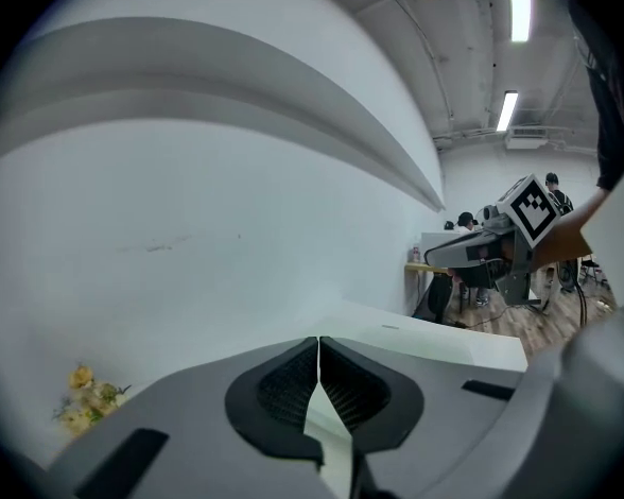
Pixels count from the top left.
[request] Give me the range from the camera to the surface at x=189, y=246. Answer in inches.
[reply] 11.7 in
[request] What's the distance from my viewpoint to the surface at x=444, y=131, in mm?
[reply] 2574 mm
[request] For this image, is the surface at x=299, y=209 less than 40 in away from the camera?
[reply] yes
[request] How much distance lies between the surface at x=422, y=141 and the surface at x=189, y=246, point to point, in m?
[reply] 2.143 m
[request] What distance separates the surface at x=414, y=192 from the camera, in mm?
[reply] 1491 mm
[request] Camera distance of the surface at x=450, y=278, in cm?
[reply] 120.6 cm
